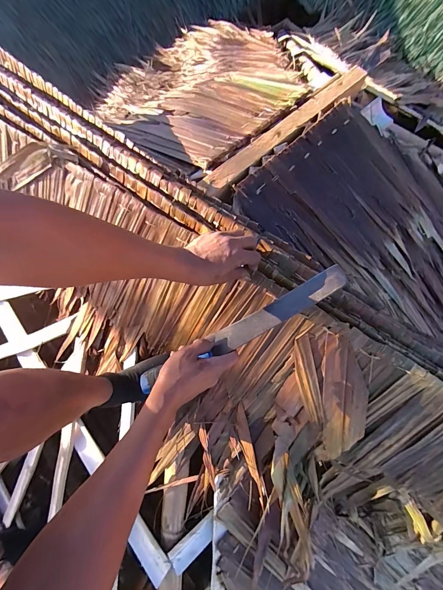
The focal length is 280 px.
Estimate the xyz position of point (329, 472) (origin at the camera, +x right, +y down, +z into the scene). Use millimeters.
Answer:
(238, 390, 614)

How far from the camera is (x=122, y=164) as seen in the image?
531mm

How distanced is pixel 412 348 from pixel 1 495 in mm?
1249

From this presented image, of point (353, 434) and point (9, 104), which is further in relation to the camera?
point (9, 104)

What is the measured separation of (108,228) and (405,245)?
693 millimetres

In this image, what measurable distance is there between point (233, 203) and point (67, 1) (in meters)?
2.370

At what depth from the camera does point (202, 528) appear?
0.655m

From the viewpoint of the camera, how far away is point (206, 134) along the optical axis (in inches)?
25.74

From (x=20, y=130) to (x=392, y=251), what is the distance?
85.7cm

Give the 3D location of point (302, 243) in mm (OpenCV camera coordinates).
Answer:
(173, -110, 599)

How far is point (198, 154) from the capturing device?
0.611 meters

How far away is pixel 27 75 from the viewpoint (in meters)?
0.649

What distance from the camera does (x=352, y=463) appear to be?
577 mm

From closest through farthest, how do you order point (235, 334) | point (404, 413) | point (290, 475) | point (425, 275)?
point (235, 334), point (404, 413), point (290, 475), point (425, 275)

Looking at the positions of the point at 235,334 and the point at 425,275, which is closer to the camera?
the point at 235,334

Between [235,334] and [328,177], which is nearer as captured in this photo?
[235,334]

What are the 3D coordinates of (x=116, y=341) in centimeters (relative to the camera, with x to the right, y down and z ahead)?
(-23.9, 10.7, 63.5)

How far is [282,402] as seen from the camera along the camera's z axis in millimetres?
564

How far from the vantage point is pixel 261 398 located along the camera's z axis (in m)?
0.571

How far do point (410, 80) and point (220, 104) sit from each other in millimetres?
795

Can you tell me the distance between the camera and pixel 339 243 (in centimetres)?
62.7

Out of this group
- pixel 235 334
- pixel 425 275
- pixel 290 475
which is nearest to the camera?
pixel 235 334

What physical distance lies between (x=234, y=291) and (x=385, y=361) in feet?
0.954
